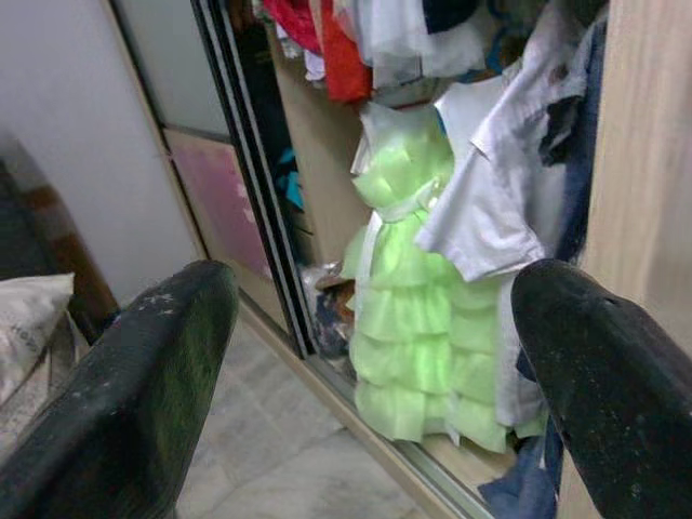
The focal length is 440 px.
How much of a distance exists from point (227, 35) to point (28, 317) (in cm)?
70.0

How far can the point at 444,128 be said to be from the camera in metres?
0.67

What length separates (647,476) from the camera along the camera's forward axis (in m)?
0.06

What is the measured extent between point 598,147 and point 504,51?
1.294ft

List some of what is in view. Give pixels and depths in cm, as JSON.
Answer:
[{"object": "green dress", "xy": [417, 324], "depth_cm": 77.4}]

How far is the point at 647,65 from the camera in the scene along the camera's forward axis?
0.26 m

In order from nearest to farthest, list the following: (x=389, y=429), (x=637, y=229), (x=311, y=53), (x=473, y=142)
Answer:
(x=637, y=229) → (x=473, y=142) → (x=311, y=53) → (x=389, y=429)

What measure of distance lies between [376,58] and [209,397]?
60.1 cm

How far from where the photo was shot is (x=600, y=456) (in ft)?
0.23

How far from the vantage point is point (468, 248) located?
606mm

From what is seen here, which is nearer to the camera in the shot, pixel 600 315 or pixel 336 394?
pixel 600 315

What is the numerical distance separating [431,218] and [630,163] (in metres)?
0.34

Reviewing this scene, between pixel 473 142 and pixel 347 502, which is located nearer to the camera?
pixel 473 142

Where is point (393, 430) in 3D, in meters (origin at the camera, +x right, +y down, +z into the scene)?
(0.082, 0.323, 0.825)

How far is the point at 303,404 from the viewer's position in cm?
115.3

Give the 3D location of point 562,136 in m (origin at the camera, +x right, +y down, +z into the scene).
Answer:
(0.207, -0.118, 0.425)

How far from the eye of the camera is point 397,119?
0.73 m

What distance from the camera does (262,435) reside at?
3.551ft
